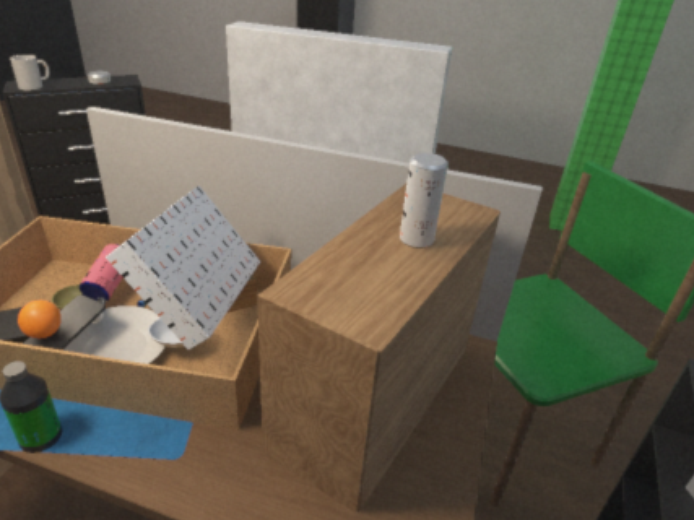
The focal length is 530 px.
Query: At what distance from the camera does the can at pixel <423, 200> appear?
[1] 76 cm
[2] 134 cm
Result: [1] 76 cm
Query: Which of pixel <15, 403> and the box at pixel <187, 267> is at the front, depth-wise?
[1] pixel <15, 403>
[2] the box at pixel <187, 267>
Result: [1] pixel <15, 403>
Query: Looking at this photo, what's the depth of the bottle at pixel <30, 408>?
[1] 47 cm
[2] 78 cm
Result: [2] 78 cm
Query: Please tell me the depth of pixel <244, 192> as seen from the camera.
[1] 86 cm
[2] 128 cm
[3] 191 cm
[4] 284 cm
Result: [2] 128 cm
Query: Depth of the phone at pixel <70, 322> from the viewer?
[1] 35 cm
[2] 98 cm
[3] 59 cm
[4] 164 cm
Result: [2] 98 cm
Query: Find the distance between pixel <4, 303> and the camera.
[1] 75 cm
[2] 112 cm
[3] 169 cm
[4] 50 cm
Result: [2] 112 cm
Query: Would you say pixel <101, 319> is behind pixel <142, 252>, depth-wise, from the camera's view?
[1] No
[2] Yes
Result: [2] Yes
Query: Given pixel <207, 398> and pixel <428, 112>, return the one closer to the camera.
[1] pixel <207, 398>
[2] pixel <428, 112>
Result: [1] pixel <207, 398>
